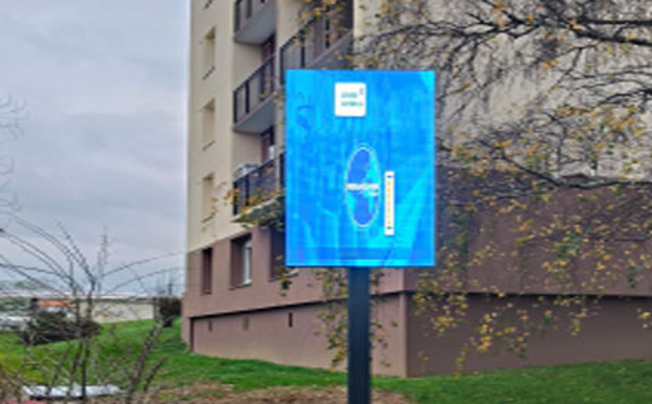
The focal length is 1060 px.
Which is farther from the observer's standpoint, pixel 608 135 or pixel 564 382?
pixel 564 382

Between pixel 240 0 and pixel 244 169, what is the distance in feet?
15.3

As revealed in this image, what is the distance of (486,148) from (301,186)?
370 centimetres

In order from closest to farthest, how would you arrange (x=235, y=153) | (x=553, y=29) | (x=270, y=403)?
(x=553, y=29), (x=270, y=403), (x=235, y=153)

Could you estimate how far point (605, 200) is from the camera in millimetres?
15112

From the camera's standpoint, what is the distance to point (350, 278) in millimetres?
8977

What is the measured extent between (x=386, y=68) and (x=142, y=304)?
15.5 feet

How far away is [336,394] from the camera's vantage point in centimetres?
1508

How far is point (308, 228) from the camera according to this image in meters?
8.74

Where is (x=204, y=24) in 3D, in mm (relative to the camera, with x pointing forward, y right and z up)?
(32270, -3656, 5345)

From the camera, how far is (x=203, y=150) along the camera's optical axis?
31.1m

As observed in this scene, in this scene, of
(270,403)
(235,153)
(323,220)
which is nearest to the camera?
(323,220)

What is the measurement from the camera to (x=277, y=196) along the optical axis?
13308 mm

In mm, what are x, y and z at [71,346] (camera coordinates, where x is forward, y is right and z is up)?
(8977, -2146, -1220)

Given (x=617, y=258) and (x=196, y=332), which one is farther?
(x=196, y=332)

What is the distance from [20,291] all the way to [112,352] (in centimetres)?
102

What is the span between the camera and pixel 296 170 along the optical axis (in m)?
8.84

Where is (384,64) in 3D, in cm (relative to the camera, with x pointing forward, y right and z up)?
(1237, 68, 160)

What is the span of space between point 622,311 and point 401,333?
4252 mm

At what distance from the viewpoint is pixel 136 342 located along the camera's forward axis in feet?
30.8

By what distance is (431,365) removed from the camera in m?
17.8

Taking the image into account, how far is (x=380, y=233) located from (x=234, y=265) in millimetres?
19363

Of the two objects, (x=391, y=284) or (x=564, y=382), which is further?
(x=391, y=284)
